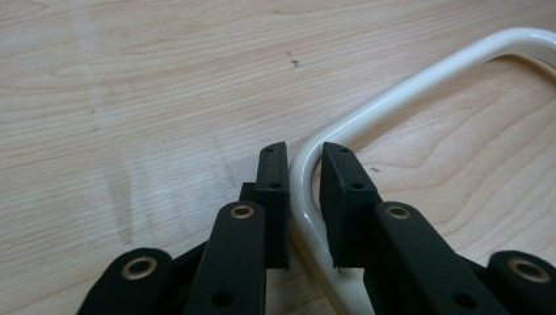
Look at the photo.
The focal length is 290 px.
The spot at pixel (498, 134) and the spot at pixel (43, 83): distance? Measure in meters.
0.216 m
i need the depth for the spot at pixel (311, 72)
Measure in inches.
5.6 in
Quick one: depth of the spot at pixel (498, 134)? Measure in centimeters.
13.0 cm
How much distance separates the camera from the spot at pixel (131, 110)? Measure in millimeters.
130 mm
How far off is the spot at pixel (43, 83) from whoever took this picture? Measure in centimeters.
13.6 cm
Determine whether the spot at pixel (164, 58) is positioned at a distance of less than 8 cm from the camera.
no
